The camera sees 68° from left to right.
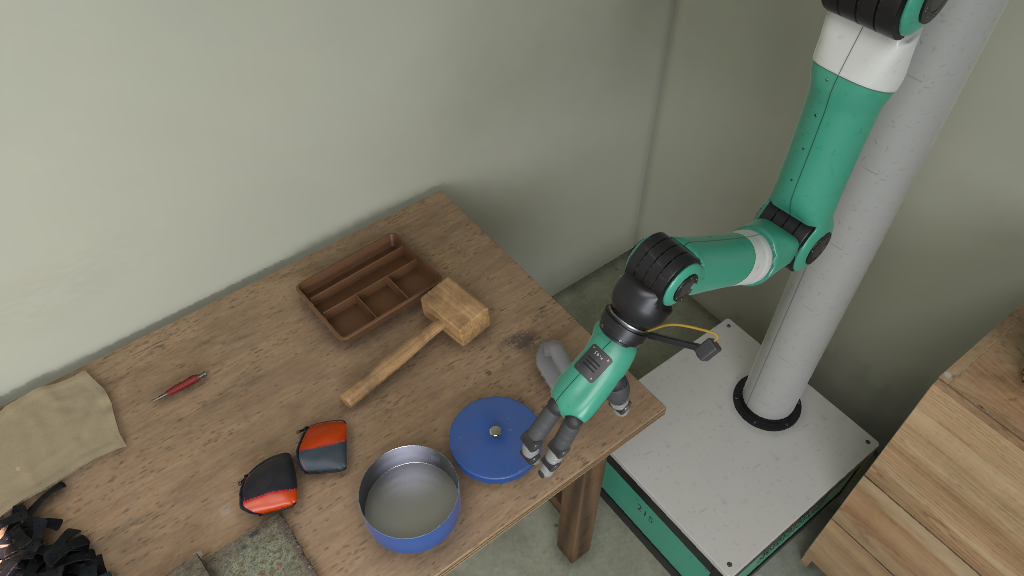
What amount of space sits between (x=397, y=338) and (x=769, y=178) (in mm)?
1037

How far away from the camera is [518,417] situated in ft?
4.29

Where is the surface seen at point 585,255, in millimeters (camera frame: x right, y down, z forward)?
(230, -102, 2369)

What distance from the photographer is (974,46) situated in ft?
3.32

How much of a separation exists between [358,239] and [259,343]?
313 millimetres

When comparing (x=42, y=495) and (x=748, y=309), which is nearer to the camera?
(x=42, y=495)

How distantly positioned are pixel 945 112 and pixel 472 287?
865 millimetres

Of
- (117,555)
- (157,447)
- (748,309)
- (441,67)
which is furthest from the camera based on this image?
(748,309)

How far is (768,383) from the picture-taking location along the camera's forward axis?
165.3 cm

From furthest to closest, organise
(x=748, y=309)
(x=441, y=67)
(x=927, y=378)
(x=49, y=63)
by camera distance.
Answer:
(x=748, y=309) → (x=927, y=378) → (x=441, y=67) → (x=49, y=63)

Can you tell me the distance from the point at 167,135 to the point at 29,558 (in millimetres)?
689

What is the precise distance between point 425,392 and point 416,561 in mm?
306

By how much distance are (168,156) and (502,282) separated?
65.1cm

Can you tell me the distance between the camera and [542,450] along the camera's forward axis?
1.29 m

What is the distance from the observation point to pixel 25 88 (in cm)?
108.2

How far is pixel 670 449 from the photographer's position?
1.71 metres

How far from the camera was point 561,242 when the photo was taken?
87.95 inches

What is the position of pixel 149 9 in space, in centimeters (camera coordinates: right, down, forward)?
(-53.6, -41.2, 112.0)

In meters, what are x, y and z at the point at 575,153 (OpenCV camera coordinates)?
(0.168, -0.356, 2.003)

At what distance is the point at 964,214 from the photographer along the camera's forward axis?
4.951ft

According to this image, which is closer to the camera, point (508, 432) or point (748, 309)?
point (508, 432)

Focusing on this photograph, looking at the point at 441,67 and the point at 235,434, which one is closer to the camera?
the point at 235,434

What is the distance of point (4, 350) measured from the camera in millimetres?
1318
